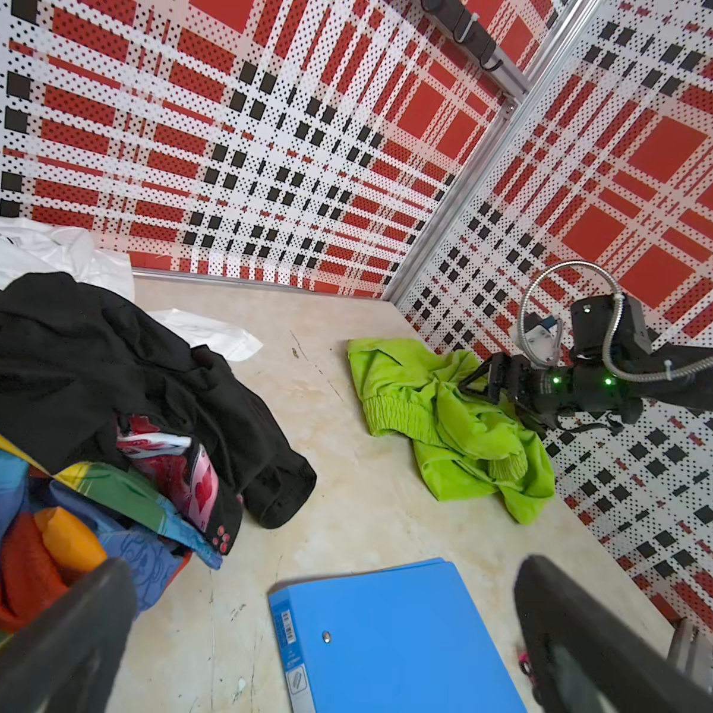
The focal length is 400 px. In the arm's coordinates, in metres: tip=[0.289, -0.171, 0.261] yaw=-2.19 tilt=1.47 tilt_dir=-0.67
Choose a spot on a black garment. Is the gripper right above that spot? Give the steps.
Black garment: pixel (24, 359)
Spot straight below the gripper: below the image
Error right in the image: about -0.134 m
Error up in the image: about 0.133 m
Image right, in the arm's axes = (cos(yaw), sin(yaw)) = (cos(-2.19), sin(-2.19)) = (-0.580, -0.814)
Image up, in the arm's axes = (-sin(yaw), cos(yaw)) = (0.814, -0.580)
Move = error right * image right + error up * image up = -0.134 * (-0.580, -0.814) + 0.133 * (0.814, -0.580) = (0.186, 0.032) m
Target = tip + move = (0.289, -0.171) + (0.186, 0.032) = (0.475, -0.139) m
Length of the move = sqrt(0.186^2 + 0.032^2) = 0.189 m
Lined up (within 0.02 m)? 0.189 >= 0.02, so no
